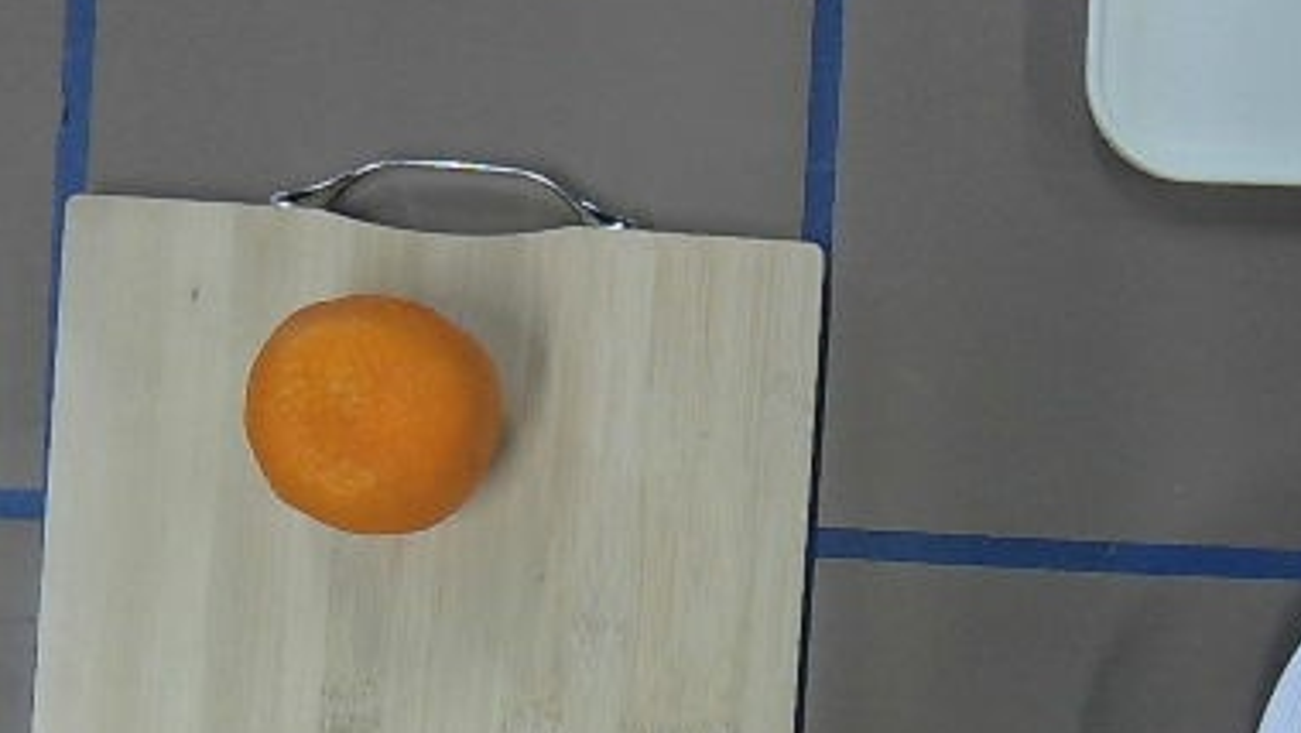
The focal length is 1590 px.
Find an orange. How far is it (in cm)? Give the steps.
Pixel: (374, 412)
Opposite edges: (244, 416), (504, 416)
Apparent span = 504 - 244 = 260 px
Real span ≈ 7.4 cm
Depth = focal length × real span / apparent span = 1590 × 7.4 / 260 = 45.3 cm
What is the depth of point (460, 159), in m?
0.520
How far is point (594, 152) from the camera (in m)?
0.520
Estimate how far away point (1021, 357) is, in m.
0.521
